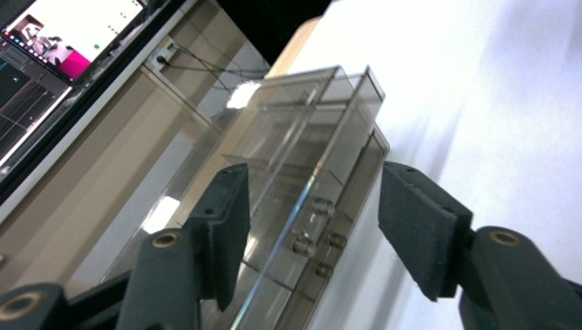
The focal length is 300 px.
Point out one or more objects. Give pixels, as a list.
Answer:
- smoky clear compartment box [309, 200]

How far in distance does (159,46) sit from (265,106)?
4.256 ft

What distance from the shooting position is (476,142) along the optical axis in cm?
23.6

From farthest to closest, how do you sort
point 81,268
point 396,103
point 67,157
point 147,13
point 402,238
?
1. point 147,13
2. point 81,268
3. point 67,157
4. point 396,103
5. point 402,238

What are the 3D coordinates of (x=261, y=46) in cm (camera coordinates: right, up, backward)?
(-13.4, 54.6, -136.4)

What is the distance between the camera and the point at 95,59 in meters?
1.399

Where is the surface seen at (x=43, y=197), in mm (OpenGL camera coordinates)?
(-961, -124, -1146)

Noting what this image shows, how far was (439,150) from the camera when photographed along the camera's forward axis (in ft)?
0.823

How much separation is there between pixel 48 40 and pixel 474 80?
165.1 centimetres

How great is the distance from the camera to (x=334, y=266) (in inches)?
9.49

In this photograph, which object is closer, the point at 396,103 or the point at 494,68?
the point at 494,68

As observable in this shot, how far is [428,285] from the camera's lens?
76 mm

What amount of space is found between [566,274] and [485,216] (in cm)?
5.0

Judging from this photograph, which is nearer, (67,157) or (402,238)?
(402,238)

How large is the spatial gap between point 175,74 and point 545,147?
147.7cm

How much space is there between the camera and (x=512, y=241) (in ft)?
0.217

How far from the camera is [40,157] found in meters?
0.795

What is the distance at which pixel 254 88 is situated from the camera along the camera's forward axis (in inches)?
11.38
